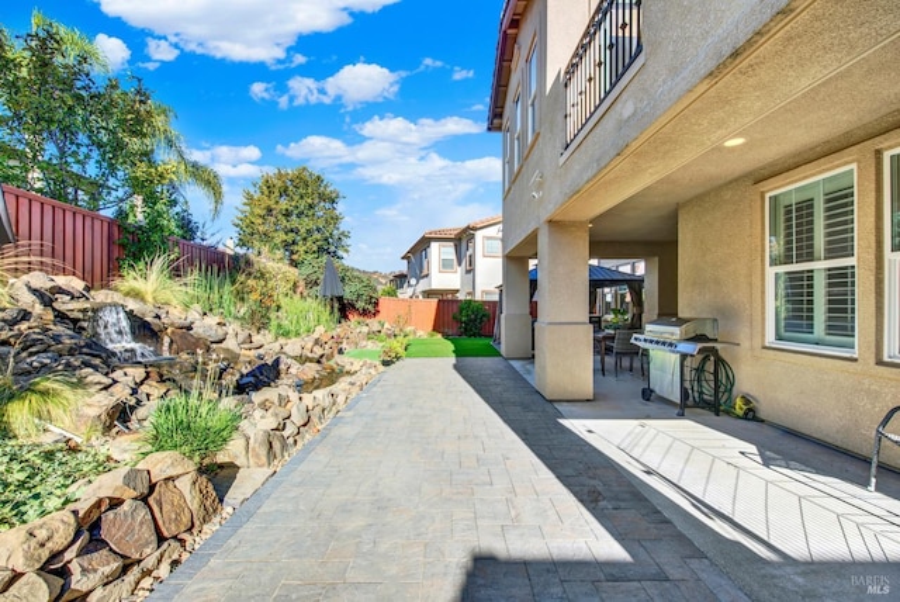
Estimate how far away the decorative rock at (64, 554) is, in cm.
266.2
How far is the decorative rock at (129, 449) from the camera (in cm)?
412.9
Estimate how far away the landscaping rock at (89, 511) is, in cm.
290.2
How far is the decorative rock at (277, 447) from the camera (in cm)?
485.9
